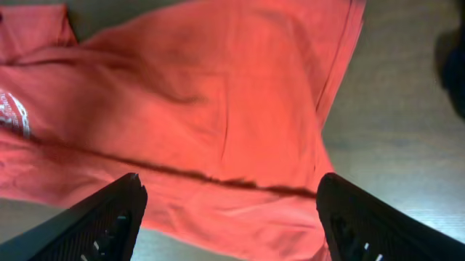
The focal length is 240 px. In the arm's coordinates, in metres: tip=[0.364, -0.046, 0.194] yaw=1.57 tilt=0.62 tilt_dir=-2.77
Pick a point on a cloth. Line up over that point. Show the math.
Cloth: at (184, 101)
Where the gripper would land: (272, 181)
Gap right in the image ≈ -0.114 m
Gap up in the image ≈ 0.105 m
Image right, in the arm's axes = (cos(yaw), sin(yaw)) = (cos(1.57), sin(1.57)) = (0.001, 1.000)
Image up, in the arm's axes = (-sin(yaw), cos(yaw)) = (-1.000, 0.001)
Move = gap right × image right + gap up × image up = -0.114 × (0.001, 1.000) + 0.105 × (-1.000, 0.001) = (-0.105, -0.114) m
Target = tip + move = (0.364, -0.046) + (-0.105, -0.114) = (0.259, -0.160) m
Length of the move = √((-0.105)² + (-0.114)²) = 0.155 m
Already lined up (within 0.02 m)? 0.155 ≥ 0.02, so no
